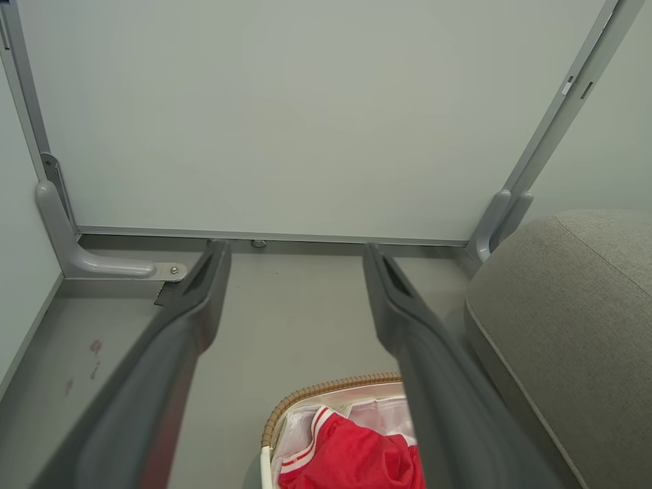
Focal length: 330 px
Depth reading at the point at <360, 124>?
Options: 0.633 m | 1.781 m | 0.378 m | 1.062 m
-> 0.633 m
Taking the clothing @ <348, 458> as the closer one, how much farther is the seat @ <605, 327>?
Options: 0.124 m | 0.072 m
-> 0.072 m
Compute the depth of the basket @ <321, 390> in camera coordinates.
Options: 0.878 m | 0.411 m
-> 0.411 m
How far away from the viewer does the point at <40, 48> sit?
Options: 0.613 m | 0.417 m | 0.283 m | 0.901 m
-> 0.417 m
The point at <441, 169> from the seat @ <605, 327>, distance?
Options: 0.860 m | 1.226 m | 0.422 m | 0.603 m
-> 0.422 m
